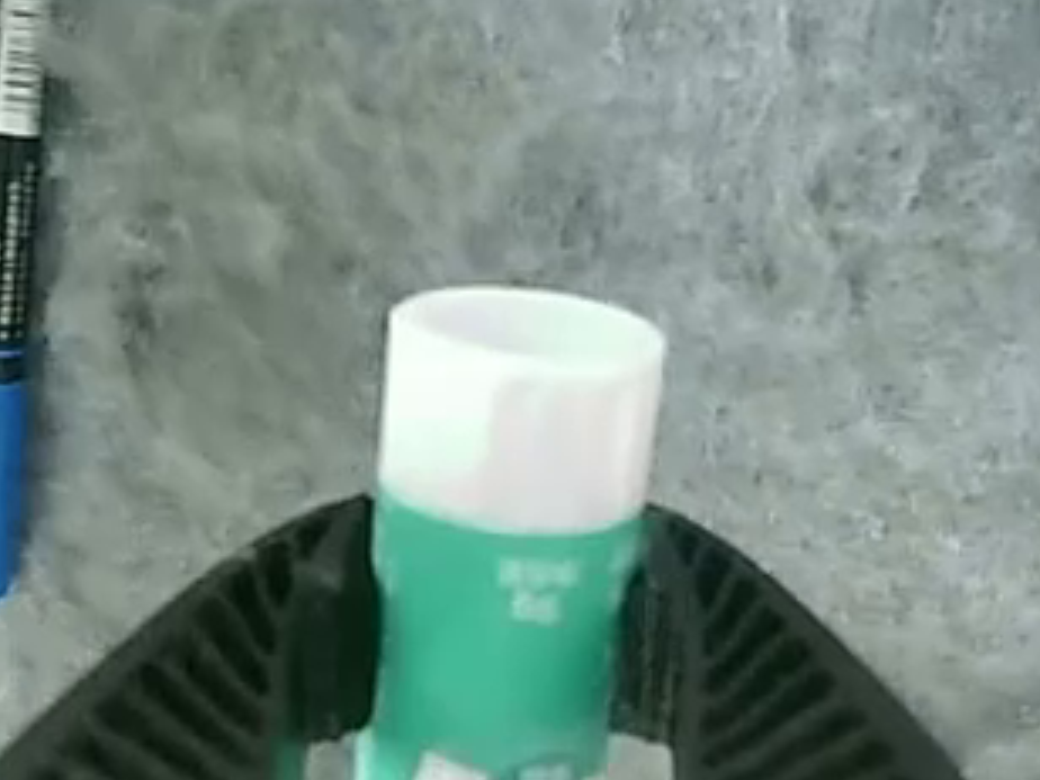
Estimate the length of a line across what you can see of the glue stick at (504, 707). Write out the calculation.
Physical size ~ 1.9 cm
Edges: (376, 697), (609, 716)
Size in the image = sqrt((609 - 376)**2 + (716 - 697)**2) = 234 px
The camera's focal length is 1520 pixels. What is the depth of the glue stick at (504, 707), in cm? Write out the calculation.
Distance from the camera = focal length * physical size / size in the image = 1520 * 1.9 / 234 = 12.3 cm
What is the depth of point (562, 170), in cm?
24.0
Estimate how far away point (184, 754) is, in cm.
9.9
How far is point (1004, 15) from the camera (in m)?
0.229
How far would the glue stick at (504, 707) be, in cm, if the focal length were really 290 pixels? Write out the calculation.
Distance from the camera = focal length * physical size / size in the image = 290 * 1.9 / 234 = 2.4 cm
